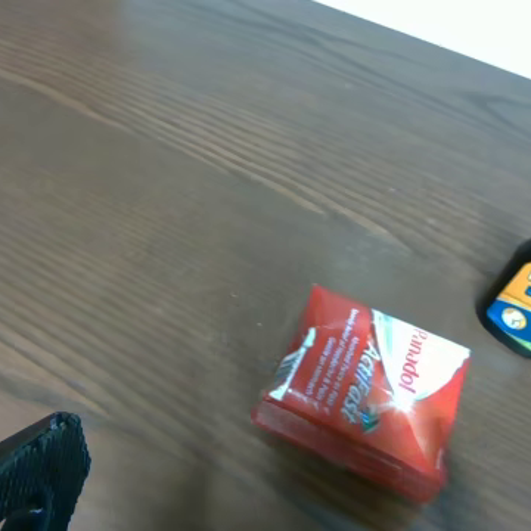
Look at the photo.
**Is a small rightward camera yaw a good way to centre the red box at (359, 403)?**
yes

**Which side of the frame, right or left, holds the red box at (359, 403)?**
right

